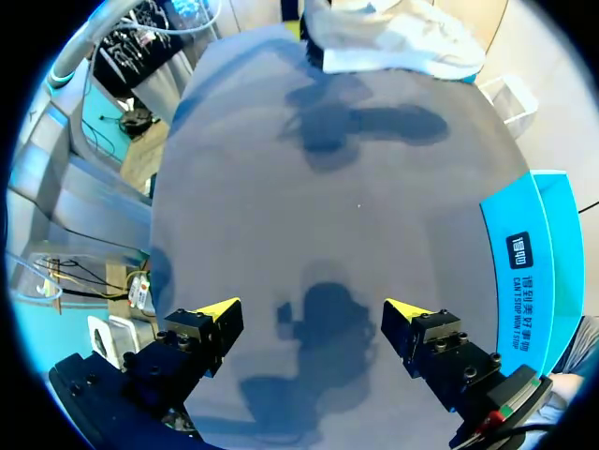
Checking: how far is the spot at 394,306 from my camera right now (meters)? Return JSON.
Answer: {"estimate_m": 0.096}
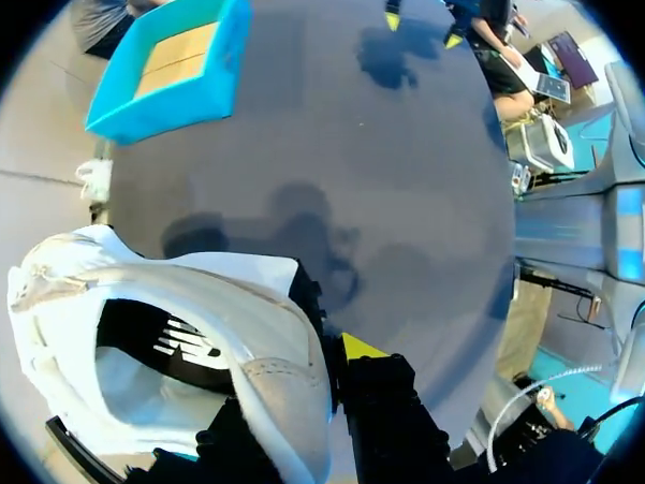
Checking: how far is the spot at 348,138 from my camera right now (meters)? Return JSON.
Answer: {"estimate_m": 0.380}
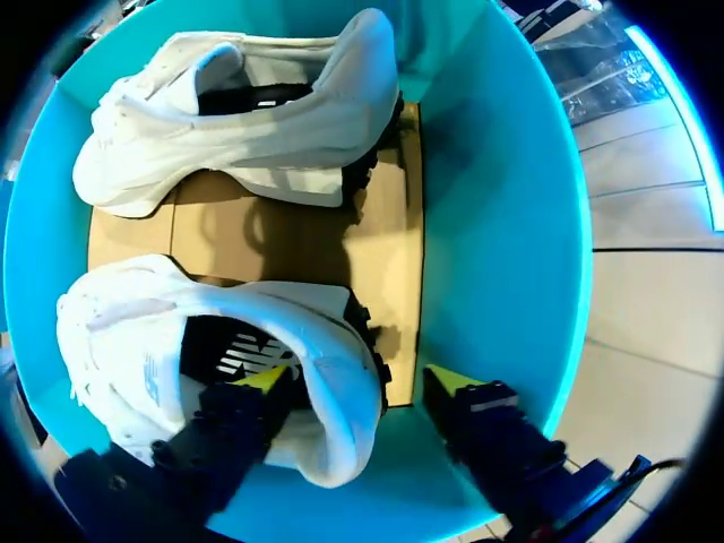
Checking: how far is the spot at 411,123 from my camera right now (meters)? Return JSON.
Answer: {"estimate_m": 0.179}
